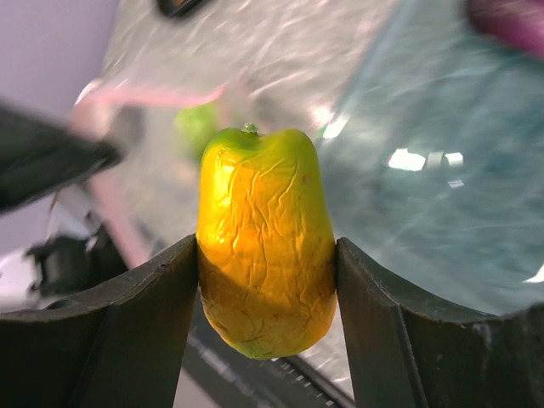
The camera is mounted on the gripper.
Operator: How far into the scene is point (143, 294), counting from the camera?
Robot: 86 mm
Operator: Which one is more distant from the lens: point (104, 126) or point (531, 330)?
Robot: point (104, 126)
Operator: what is distance of point (441, 151) to the camera
Robot: 322 mm
Operator: depth from camera for point (366, 15)
Robot: 367 mm
Operator: Camera distance of point (325, 208)?
Robot: 130 mm
